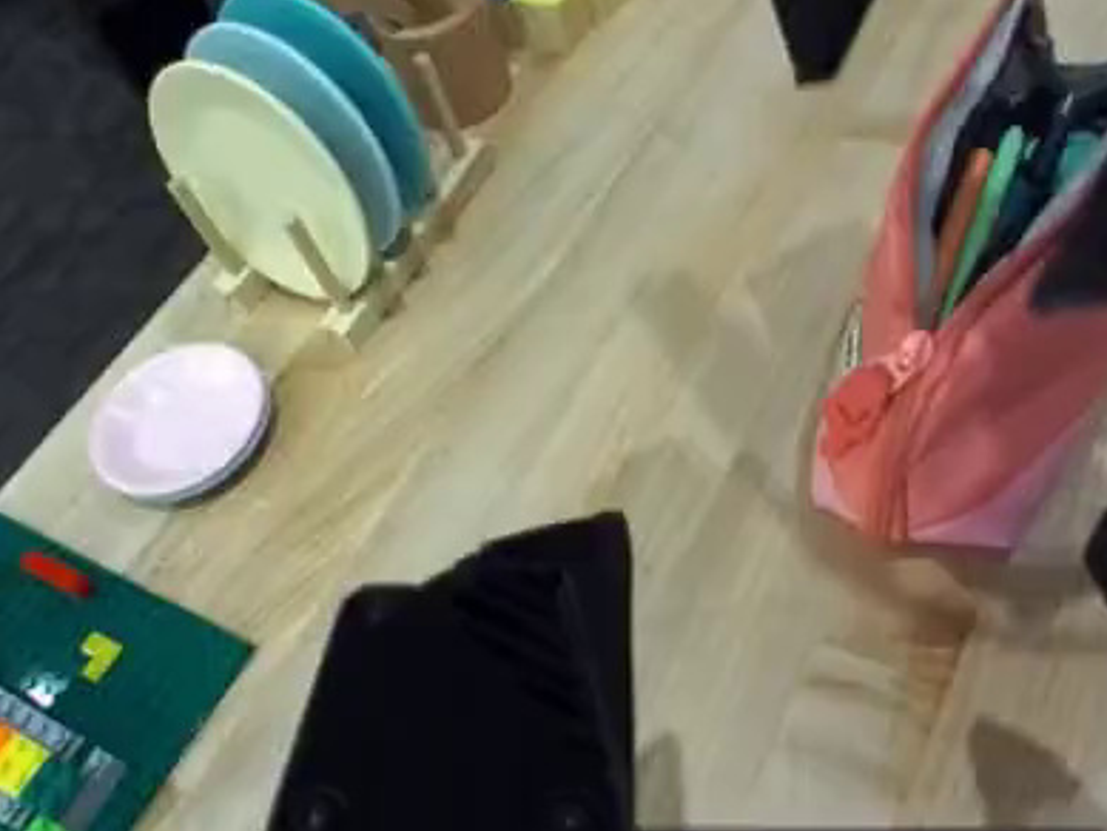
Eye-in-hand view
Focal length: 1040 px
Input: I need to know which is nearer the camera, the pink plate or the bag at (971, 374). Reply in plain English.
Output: Closer: the bag
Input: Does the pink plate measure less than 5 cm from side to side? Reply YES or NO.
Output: NO
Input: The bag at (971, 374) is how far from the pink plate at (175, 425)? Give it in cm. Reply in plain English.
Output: Straight line: 33.6 cm.
